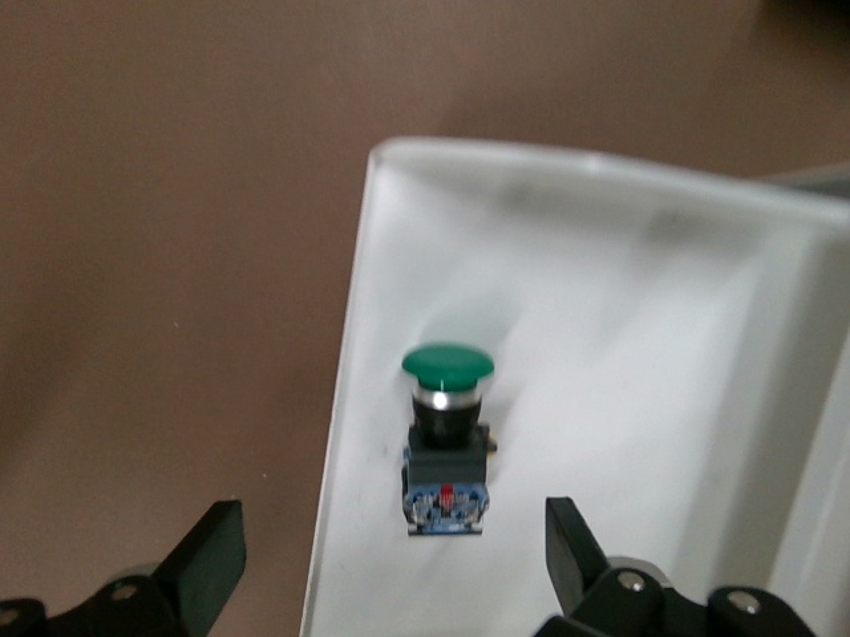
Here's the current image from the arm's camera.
[request] Measure the gap from the fingertips to the glossy green-capped button. (Unit: inches)
[reply] about 3 inches
